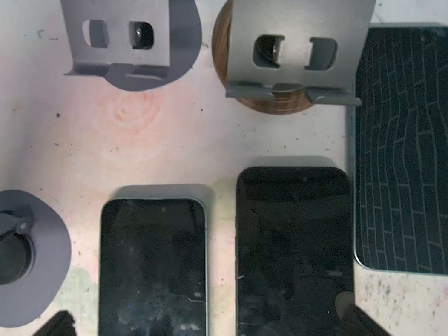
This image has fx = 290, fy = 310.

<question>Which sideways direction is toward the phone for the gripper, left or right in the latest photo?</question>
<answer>Left.</answer>
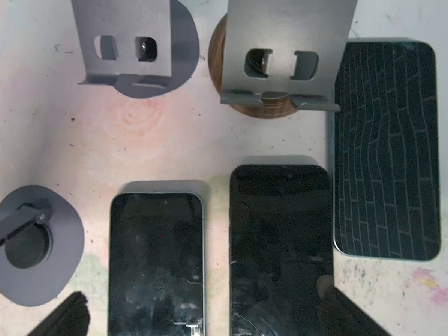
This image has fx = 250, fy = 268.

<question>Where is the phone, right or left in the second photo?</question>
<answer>Left.</answer>
